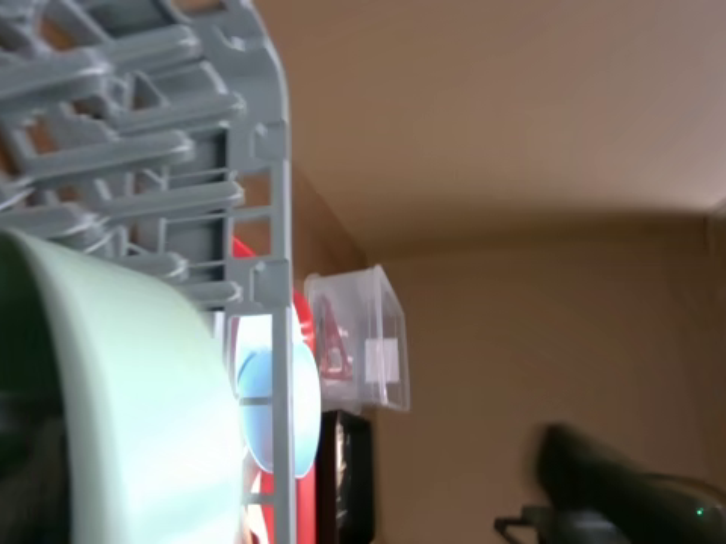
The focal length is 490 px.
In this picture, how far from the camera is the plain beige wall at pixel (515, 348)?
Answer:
around 1122 millimetres
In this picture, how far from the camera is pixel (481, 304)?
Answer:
around 1156 millimetres
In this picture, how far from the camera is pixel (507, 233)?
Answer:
around 1072 millimetres
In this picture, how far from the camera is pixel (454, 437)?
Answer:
around 1107 millimetres
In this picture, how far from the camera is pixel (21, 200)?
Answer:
around 207 millimetres
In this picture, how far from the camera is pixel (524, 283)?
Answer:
around 1146 millimetres
